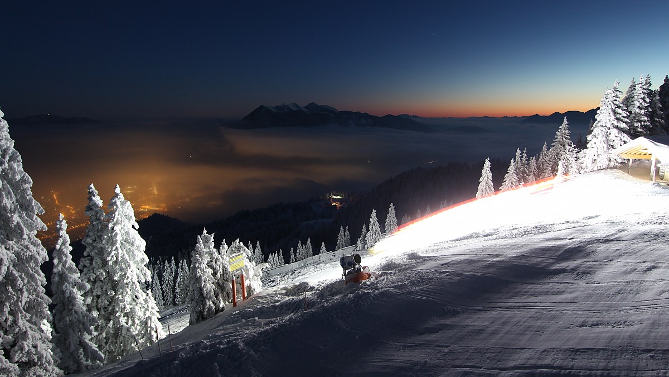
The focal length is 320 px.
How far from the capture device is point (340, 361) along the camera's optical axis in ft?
28.7

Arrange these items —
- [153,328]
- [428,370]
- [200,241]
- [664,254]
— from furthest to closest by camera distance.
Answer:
[200,241] → [153,328] → [664,254] → [428,370]

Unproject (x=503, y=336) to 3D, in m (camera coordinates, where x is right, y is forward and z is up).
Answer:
(4.64, 8.78, -4.06)

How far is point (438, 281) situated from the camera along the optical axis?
41.7ft

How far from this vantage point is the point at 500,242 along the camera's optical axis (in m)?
17.1

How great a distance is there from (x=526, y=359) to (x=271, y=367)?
650cm

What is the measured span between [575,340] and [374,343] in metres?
5.13

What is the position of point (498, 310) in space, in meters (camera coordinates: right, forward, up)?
(5.27, 10.25, -3.90)

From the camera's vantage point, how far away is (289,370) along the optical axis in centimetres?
860

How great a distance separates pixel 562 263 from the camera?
13.0 meters

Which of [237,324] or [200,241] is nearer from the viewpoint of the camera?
[237,324]

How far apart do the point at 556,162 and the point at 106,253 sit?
252ft

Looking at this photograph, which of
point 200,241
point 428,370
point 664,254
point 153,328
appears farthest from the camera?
point 200,241

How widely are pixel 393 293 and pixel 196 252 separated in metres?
19.7

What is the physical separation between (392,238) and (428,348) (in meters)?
40.0

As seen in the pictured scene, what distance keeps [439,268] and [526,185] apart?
6250 cm

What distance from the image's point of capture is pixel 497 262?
45.4 ft

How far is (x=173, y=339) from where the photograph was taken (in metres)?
15.9

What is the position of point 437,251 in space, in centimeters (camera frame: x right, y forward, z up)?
(583, 1809, -357)

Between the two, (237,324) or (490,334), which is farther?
(237,324)

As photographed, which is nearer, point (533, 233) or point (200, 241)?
point (533, 233)

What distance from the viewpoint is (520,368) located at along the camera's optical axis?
738 cm

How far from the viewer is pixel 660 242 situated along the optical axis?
13.6 metres
